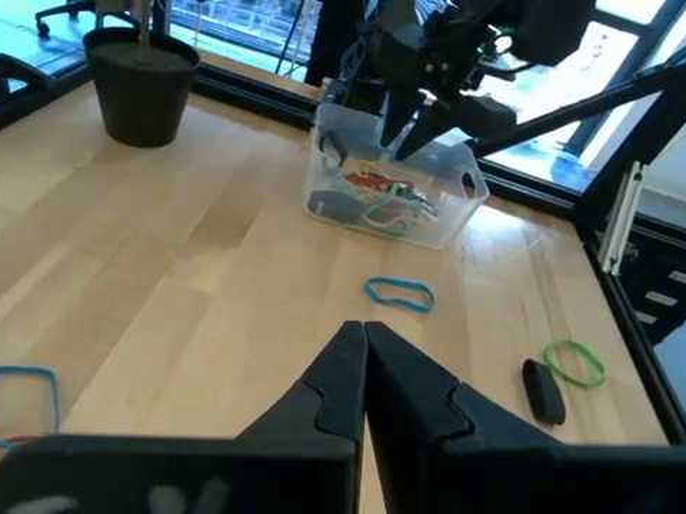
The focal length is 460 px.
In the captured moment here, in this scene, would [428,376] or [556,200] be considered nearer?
[428,376]

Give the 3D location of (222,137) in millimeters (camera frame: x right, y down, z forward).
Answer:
(-158, -155, 593)

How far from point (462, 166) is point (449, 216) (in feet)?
0.301

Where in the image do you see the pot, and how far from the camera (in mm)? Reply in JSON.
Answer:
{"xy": [142, 89], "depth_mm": 466}

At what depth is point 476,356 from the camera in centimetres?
44.1

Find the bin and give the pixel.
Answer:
[462, 197]

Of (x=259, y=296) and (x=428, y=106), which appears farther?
(x=428, y=106)

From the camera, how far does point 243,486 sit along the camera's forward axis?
1.37 inches

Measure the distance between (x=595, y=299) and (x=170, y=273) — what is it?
19.34 inches

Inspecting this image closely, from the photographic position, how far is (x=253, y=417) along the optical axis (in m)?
0.322

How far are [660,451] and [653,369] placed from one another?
0.565 meters

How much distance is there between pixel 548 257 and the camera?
619mm

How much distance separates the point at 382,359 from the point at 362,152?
55.9cm

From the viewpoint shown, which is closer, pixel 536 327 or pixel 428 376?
pixel 428 376

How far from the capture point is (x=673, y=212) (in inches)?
112.02

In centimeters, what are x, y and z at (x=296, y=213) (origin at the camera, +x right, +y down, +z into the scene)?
(-5.3, -4.9, 52.1)

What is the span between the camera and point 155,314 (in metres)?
0.359

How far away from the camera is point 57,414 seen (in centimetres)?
27.8

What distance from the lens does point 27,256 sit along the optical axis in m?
0.359
